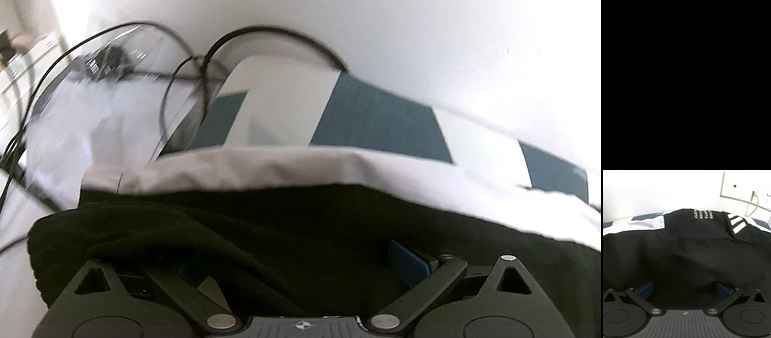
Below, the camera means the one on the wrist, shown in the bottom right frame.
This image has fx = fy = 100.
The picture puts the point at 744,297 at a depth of 7.3 cm.
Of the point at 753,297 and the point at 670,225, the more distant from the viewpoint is the point at 670,225.
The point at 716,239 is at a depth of 19.5 cm.
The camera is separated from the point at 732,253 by 17.8 cm.
